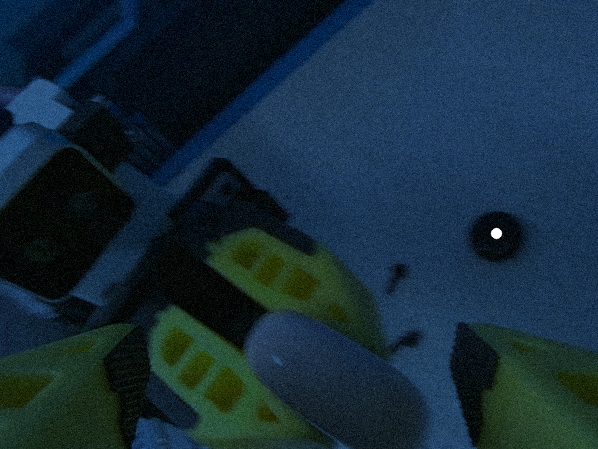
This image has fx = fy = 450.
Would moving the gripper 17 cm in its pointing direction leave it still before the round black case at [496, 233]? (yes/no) Yes
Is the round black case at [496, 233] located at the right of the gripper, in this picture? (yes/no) Yes
